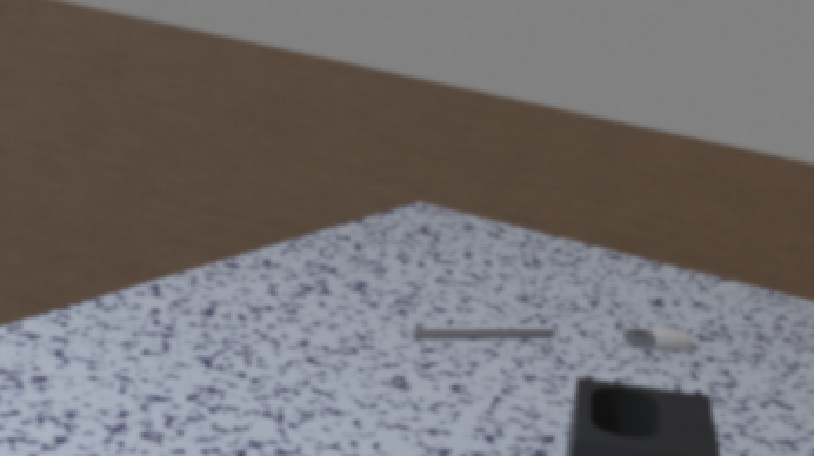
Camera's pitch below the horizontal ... 15 degrees
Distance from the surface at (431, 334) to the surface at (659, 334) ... 107 mm
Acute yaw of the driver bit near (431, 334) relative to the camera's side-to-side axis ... 20 degrees
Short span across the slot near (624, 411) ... 23 mm
